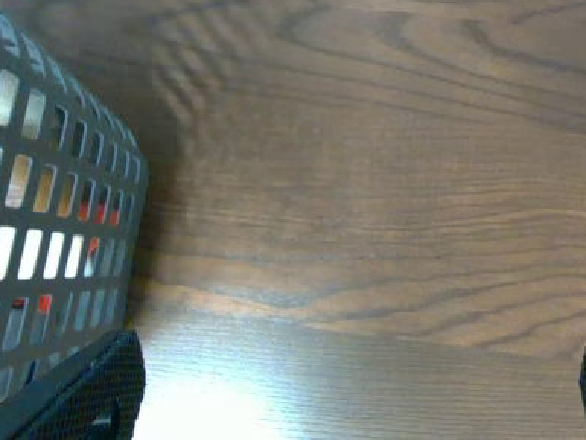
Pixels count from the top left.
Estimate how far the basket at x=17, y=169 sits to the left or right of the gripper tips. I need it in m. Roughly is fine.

0.17 metres to the left, more or less.

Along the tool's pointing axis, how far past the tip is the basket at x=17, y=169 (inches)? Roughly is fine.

6 inches along the approach axis.

